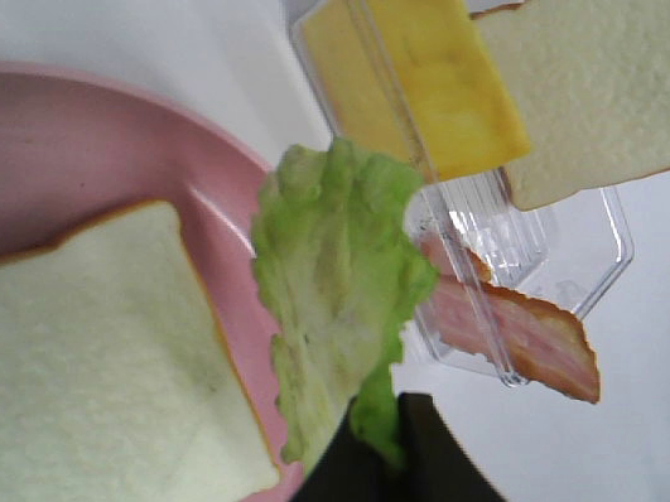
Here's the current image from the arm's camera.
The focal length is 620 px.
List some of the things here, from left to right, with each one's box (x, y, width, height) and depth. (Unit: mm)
1. clear plastic tray: [291, 0, 341, 385]; 391 mm
2. yellow cheese slice: [302, 0, 228, 180]; 228 mm
3. bacon slice: [419, 233, 73, 50]; 273 mm
4. bacon slice: [432, 275, 169, 127]; 247 mm

